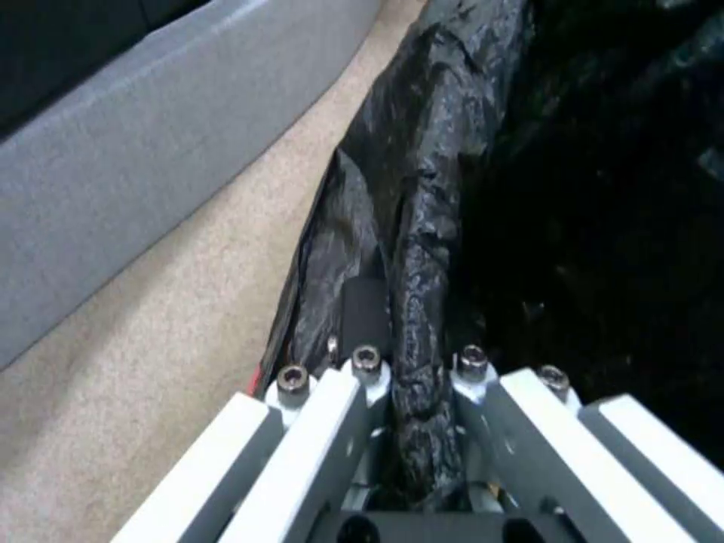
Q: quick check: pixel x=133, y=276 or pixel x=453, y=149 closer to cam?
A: Pixel x=453, y=149
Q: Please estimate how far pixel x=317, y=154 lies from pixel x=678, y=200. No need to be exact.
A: 20 in
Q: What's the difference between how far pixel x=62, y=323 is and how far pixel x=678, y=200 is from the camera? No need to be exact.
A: 10 in
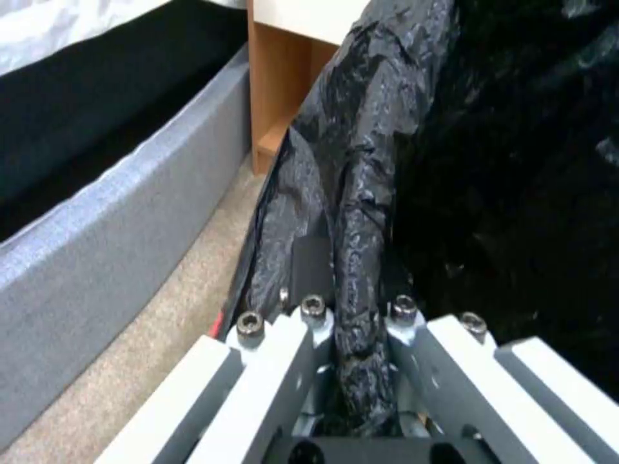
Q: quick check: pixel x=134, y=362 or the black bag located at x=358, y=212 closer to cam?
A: The black bag located at x=358, y=212
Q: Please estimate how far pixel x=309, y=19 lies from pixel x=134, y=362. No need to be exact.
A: 20 in
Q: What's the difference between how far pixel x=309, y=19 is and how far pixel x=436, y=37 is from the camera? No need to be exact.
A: 17 in
